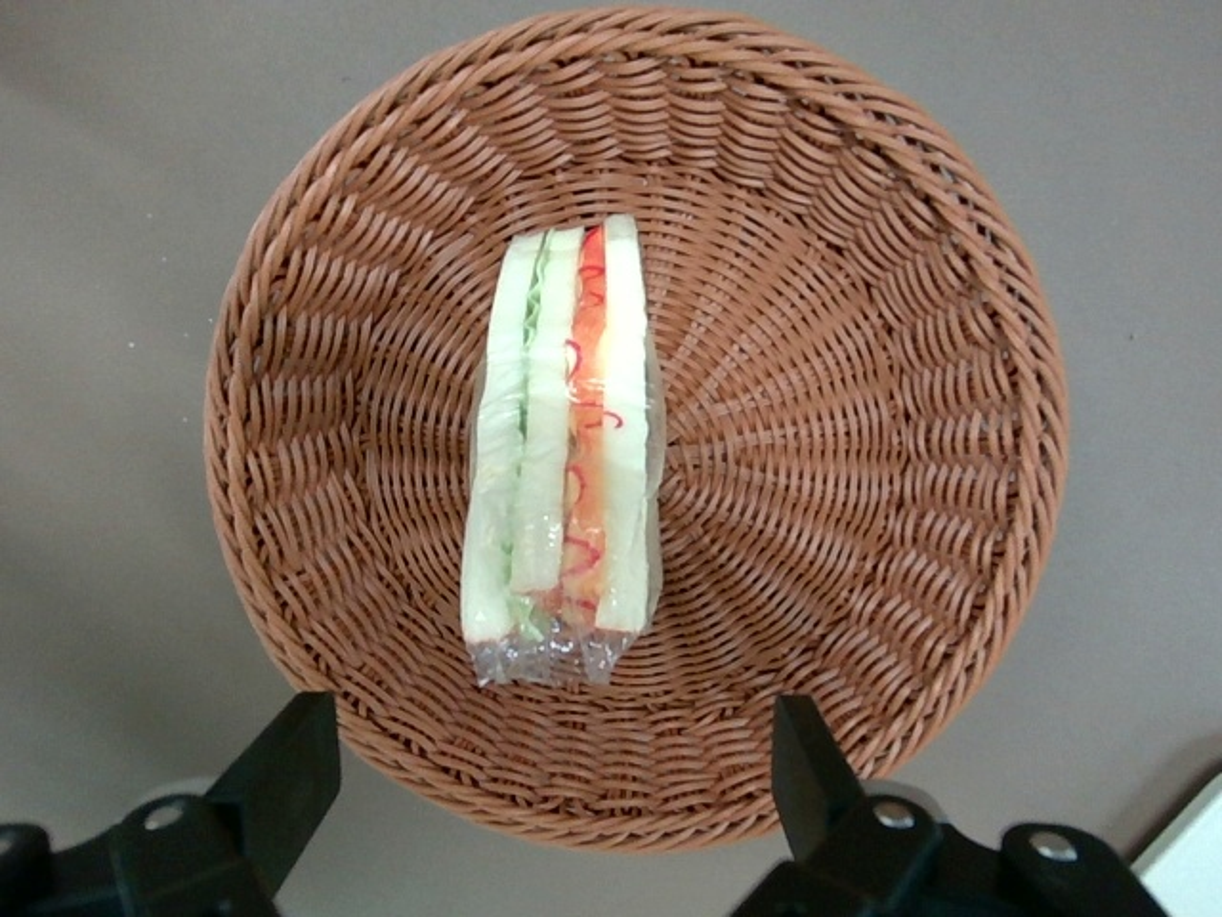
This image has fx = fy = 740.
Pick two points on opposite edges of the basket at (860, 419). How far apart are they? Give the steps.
Real size: about 29.0 cm
Opposite edges: (246, 612), (1020, 243)
Size in the image = sqrt((1020 - 246)^2 + (612 - 243)^2) = 857 px
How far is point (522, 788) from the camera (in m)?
0.285
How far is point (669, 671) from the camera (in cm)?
30.8
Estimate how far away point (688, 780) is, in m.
0.287
